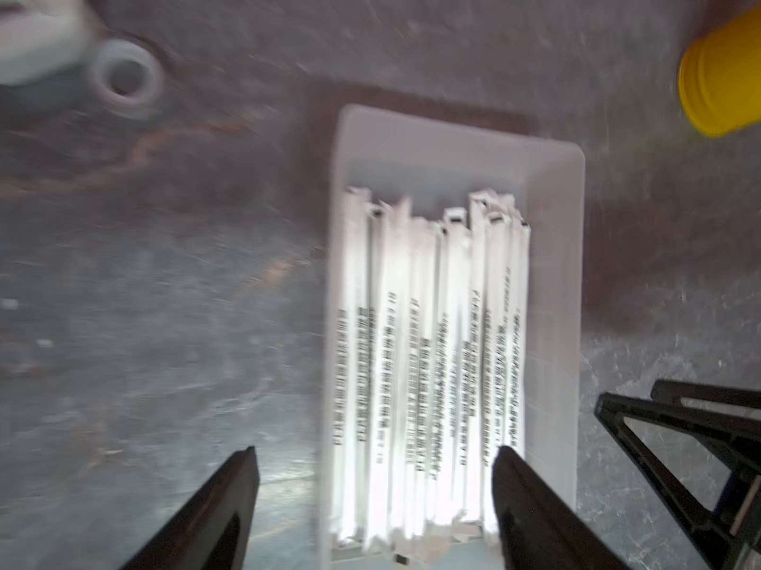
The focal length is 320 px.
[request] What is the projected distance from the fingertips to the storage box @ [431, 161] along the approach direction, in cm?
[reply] 19.6 centimetres
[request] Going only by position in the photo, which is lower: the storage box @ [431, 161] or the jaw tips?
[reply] the jaw tips
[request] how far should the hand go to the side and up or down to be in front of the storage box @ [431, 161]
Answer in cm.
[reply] right: 4.5 centimetres; up: 5.5 centimetres
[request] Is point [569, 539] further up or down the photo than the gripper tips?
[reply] down
